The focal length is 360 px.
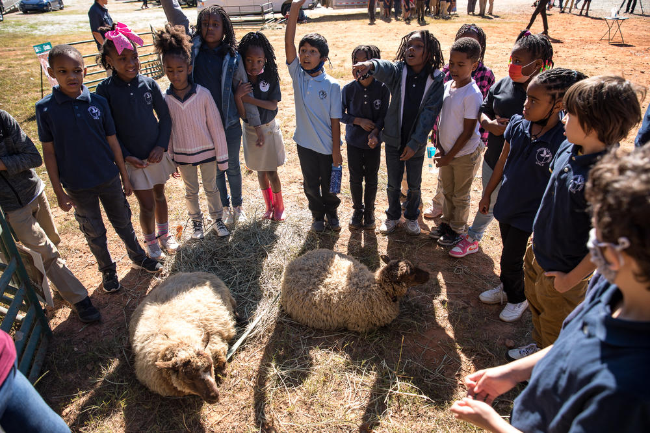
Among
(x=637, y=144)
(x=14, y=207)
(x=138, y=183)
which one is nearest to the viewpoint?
(x=637, y=144)

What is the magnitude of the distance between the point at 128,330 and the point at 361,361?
2506mm

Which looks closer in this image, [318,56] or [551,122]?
[551,122]

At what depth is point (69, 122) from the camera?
3555 millimetres

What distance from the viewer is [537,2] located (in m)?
22.0

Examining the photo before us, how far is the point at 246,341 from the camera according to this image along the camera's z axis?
380 centimetres

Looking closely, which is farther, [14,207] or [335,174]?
[335,174]

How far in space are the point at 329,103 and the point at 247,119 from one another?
1.15 metres

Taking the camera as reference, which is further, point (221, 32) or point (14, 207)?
point (221, 32)

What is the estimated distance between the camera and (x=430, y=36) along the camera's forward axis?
4121 mm

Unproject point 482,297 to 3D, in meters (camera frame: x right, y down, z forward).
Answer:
(1.78, 0.92, 4.12)

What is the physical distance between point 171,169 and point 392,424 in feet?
12.4

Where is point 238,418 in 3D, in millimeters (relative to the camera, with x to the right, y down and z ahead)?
(-732, 1719, 3100)

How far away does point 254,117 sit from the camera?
477 cm

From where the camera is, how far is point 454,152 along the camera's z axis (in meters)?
4.38

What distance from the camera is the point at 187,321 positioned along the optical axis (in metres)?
3.46

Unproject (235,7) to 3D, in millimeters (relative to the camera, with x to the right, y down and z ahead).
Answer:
(-5574, -13053, 22734)

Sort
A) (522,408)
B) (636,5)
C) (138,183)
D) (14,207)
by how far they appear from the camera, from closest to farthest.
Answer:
(522,408) < (14,207) < (138,183) < (636,5)

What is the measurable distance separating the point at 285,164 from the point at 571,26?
20.6 m

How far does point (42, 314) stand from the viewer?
3.72 metres

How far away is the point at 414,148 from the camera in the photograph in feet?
14.5

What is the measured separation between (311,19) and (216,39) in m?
23.8

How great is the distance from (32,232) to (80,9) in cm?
4298
